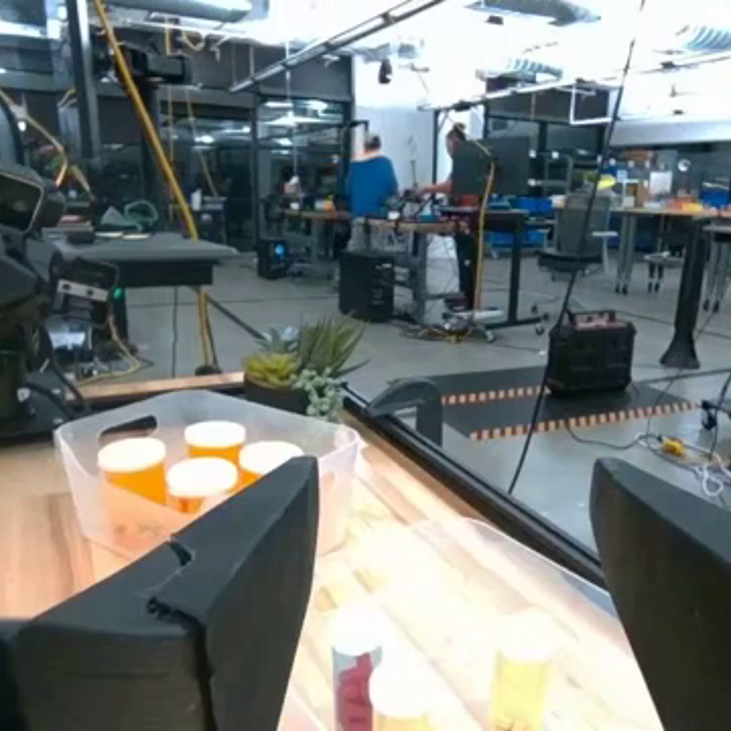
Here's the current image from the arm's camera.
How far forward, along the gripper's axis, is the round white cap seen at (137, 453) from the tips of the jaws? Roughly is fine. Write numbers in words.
thirty-three centimetres

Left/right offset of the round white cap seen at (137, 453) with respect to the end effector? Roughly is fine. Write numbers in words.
left by twenty centimetres

